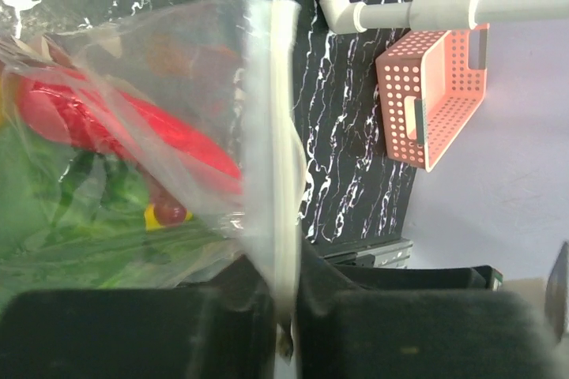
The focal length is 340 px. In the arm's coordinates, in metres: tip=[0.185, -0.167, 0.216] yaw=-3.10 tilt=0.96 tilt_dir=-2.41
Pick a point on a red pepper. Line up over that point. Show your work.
Red pepper: at (79, 125)
Where the gripper would land: (106, 161)
Gap right in the image: about -0.026 m
Gap up in the image: about 0.035 m
Image right, in the arm's axes = (cos(yaw), sin(yaw)) = (cos(-3.10), sin(-3.10)) = (-0.999, -0.042)
Image up, in the arm's axes = (-sin(yaw), cos(yaw)) = (0.042, -0.999)
Move = gap right * image right + gap up * image up = -0.026 * (-0.999, -0.042) + 0.035 * (0.042, -0.999) = (0.027, -0.034) m
New position = tip + move = (0.185, -0.167) + (0.027, -0.034) = (0.212, -0.201) m
Distance to move = sqrt(0.027^2 + (-0.034)^2) = 0.043 m
Lined up to begin with (within 0.02 m)? 0.043 >= 0.02, so no
